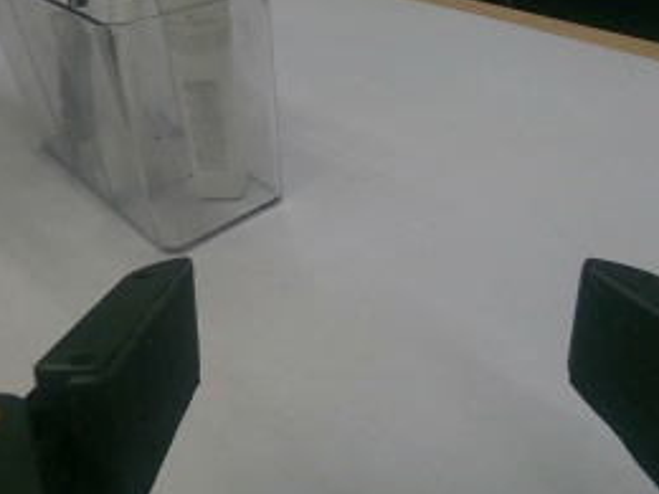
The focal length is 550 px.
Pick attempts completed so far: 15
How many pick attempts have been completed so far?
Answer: 15 pick attempts
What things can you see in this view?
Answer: I can see a clear plastic container with some items in it, a white surface, two dark gripper fingers and a tan edge with a dark area beyond it.
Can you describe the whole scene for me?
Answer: A clear plastic container with a few items inside stands on a plain white surface at the upper left. Two dark gripper fingers reach in from the left and right sides, with nothing between them. A strip of tan edging and a dark area show at the top right.
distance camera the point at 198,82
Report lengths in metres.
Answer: 0.181
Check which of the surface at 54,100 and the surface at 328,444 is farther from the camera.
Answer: surface at 54,100
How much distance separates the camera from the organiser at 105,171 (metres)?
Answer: 0.212
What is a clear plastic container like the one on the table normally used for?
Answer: Holding and organising small items
